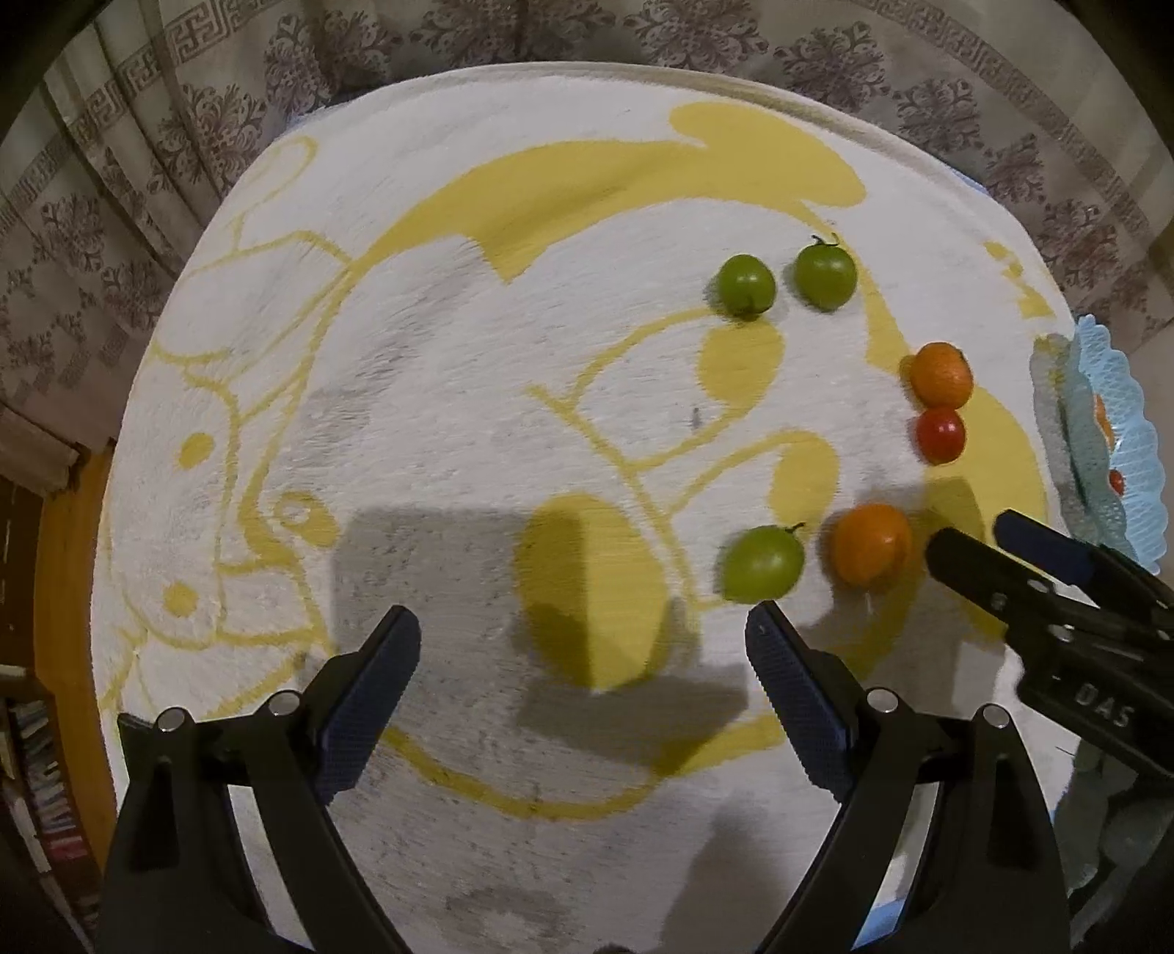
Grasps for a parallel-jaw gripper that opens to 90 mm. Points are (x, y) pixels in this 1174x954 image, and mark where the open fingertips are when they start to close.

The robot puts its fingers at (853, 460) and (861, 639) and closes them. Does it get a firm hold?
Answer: Yes

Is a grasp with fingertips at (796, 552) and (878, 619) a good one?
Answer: No

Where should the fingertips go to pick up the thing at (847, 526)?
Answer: [[849, 487], [868, 611]]

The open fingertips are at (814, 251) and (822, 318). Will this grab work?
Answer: Yes

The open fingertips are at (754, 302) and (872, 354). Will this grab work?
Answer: No

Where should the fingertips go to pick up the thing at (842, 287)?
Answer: [[770, 263], [864, 305]]

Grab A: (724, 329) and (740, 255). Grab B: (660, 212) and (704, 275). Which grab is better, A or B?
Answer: A

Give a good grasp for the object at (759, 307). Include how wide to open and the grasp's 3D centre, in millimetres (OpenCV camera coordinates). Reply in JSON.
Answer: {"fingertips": [[696, 266], [787, 323]], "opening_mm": 51, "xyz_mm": [76, -90, 193]}

